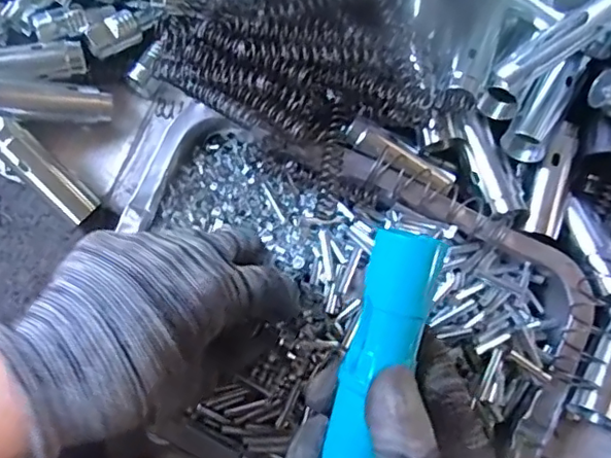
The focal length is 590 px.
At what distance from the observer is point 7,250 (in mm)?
340

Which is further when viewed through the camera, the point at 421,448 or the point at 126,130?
the point at 126,130

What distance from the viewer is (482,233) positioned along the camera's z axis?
340mm

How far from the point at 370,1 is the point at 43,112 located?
20.1 centimetres

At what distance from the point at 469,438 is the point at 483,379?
7.8 centimetres

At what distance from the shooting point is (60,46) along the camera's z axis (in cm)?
34.4

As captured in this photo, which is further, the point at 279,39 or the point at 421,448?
the point at 279,39

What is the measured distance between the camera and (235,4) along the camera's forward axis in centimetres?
34.4

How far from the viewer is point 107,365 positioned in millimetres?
225

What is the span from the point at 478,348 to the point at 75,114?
26.5cm

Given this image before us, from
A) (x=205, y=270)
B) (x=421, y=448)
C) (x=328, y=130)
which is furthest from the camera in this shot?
(x=328, y=130)

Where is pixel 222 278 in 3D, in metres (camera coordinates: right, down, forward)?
(-0.036, 0.021, 0.248)

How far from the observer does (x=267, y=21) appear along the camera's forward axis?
0.343 m

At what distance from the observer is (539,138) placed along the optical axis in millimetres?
341

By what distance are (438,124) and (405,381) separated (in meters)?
0.175

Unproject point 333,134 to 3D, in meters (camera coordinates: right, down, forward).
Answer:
(0.014, -0.053, 0.337)

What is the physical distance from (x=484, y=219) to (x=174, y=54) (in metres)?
0.207

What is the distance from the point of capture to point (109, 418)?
0.228m

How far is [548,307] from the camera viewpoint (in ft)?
1.165

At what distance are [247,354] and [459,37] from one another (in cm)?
21.5

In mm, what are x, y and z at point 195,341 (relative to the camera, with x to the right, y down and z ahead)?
(-47, 48, 245)

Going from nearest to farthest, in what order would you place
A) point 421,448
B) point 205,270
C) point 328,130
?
point 421,448
point 205,270
point 328,130

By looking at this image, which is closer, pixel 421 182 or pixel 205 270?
pixel 205 270
